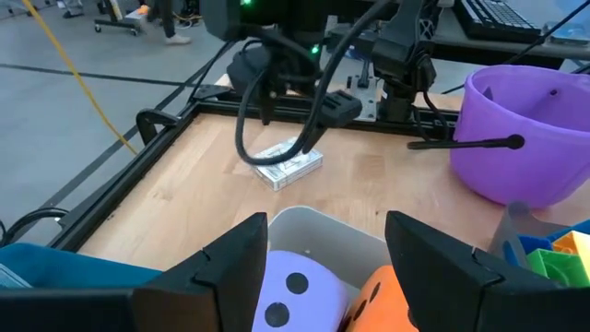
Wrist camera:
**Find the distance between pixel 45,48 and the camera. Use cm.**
326.1

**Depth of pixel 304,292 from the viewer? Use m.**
0.215

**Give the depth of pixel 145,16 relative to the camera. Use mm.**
3595

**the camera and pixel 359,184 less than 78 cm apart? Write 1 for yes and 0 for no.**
1

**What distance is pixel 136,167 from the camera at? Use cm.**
42.1

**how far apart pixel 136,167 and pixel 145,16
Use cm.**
402.0

